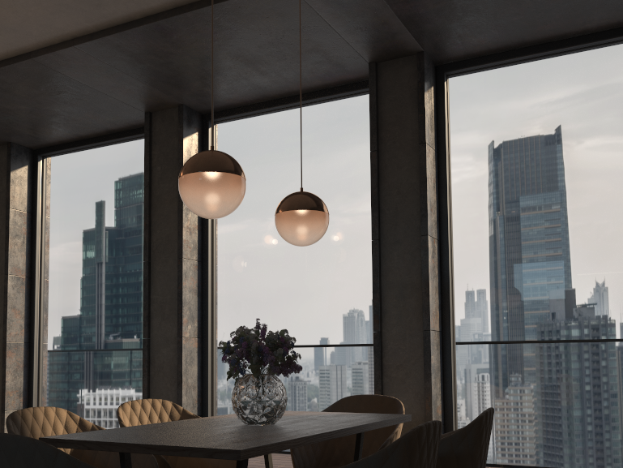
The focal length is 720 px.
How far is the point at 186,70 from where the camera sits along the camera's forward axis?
5005mm

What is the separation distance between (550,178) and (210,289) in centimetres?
261

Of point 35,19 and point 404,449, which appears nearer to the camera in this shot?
point 404,449

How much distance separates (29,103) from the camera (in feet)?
18.2

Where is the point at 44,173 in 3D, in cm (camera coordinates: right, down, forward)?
(-248, -56, 663)

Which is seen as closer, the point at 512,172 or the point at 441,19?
the point at 441,19

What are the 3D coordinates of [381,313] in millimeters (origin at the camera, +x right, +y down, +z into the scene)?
(454, 519, 4664)

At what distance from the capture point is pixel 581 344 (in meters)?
4.36

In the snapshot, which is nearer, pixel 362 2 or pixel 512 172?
pixel 362 2

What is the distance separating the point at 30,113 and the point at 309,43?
8.20ft

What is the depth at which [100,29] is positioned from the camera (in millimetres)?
4498

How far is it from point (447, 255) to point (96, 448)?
10.2ft

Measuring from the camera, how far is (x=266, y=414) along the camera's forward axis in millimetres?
2617

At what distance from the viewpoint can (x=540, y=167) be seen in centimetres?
465

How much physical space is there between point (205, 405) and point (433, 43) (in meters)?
3.06

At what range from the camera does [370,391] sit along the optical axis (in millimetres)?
4899

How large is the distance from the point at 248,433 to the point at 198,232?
135 inches

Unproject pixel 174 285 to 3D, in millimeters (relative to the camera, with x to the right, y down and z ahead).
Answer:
(-1052, 397, 5444)

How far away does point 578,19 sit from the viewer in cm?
445

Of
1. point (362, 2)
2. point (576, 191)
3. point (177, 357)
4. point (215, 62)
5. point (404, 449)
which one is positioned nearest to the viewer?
point (404, 449)

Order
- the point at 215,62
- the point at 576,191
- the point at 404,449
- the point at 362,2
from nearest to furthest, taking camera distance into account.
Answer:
the point at 404,449 → the point at 362,2 → the point at 576,191 → the point at 215,62

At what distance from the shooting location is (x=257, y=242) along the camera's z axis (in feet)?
18.0

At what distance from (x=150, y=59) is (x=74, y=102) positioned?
1.06m
